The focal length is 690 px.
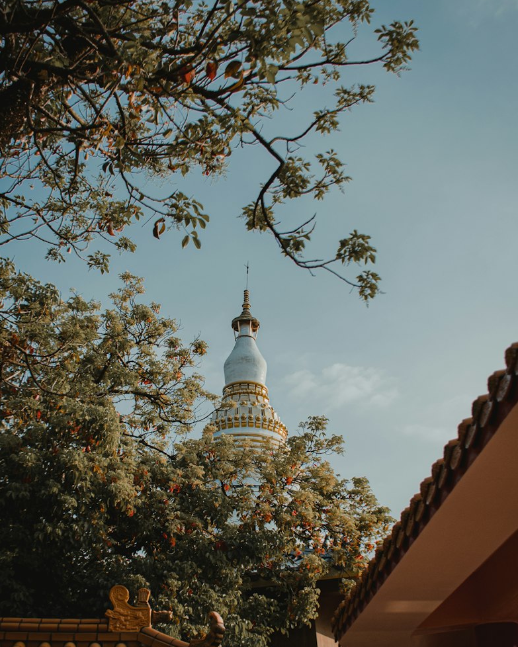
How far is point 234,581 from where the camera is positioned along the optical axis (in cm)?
1019

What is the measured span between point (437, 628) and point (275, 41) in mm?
4777

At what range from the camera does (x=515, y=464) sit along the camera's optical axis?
140 inches

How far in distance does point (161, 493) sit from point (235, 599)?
74.7 inches

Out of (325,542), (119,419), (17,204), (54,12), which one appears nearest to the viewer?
(54,12)

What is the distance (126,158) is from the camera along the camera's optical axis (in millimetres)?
6292

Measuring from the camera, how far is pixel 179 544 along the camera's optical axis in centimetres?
1011

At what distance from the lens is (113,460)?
9564mm

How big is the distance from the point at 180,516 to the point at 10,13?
7340mm

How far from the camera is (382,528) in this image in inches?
488

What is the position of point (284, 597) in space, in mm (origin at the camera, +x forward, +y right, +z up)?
(11871, 447, -4760)

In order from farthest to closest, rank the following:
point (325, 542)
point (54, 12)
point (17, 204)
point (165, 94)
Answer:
1. point (325, 542)
2. point (17, 204)
3. point (165, 94)
4. point (54, 12)

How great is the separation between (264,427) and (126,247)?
43.4 feet

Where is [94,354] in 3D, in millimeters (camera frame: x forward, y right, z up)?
(11282, -2673, -504)

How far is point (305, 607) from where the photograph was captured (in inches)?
423

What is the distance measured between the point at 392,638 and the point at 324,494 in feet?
21.8

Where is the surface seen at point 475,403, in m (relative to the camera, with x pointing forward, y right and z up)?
(3.45, 1.08, -0.40)

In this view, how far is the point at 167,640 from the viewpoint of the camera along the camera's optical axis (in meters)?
5.09

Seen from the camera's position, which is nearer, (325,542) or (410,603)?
(410,603)

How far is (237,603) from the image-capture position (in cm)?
1011

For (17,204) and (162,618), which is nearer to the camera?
(162,618)

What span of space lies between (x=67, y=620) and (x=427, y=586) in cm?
277

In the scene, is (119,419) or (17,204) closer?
(17,204)
